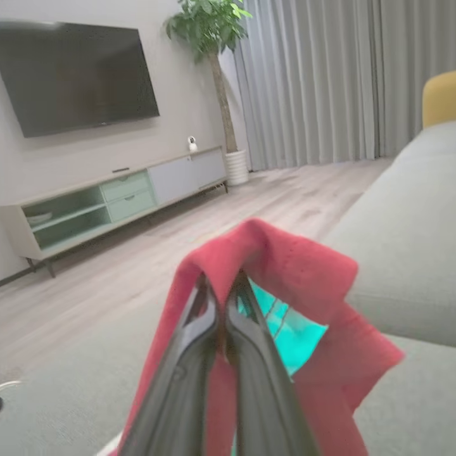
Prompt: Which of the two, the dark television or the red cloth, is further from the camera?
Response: the dark television

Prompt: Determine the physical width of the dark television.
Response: 75.0 centimeters

